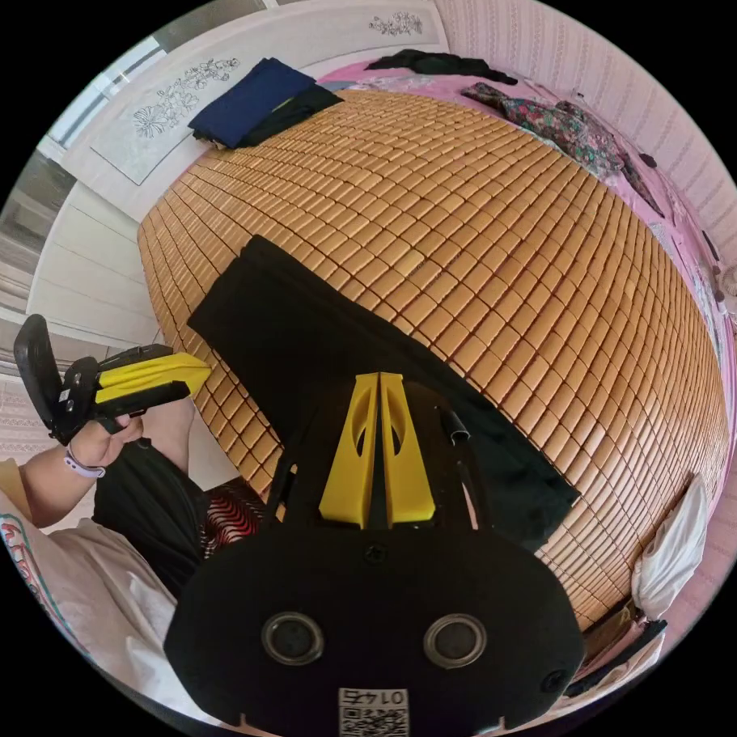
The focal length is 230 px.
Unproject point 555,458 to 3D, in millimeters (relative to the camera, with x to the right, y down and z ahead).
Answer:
(204, 97, 184)

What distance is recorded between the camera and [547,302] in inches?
8.48

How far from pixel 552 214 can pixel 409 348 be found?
1.025 feet

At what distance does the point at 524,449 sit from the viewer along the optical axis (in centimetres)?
19.3

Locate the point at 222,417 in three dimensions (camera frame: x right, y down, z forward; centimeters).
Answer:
(-19.2, 6.3, 25.8)

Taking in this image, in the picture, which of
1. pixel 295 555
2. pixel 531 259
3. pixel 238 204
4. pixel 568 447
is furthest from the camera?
pixel 238 204

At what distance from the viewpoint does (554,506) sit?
0.17 metres

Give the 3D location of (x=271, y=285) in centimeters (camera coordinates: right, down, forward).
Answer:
(-12.7, -10.7, 27.0)

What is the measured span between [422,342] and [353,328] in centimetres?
7.4

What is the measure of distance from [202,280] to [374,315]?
30.5 cm

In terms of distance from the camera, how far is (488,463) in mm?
198

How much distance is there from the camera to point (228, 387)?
0.860ft

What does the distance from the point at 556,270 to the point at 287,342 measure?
0.35m

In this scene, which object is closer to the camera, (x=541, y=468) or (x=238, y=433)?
(x=541, y=468)

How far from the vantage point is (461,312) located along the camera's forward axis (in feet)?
0.76

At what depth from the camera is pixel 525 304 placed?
0.717 feet

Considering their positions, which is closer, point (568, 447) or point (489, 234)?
point (568, 447)

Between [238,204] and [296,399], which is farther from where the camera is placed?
[238,204]

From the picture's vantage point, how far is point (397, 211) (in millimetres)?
260

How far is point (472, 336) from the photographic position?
0.22 meters

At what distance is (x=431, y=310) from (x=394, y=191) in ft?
0.64

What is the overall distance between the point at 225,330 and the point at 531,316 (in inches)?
15.24

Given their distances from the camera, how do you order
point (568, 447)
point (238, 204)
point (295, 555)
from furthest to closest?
1. point (238, 204)
2. point (568, 447)
3. point (295, 555)
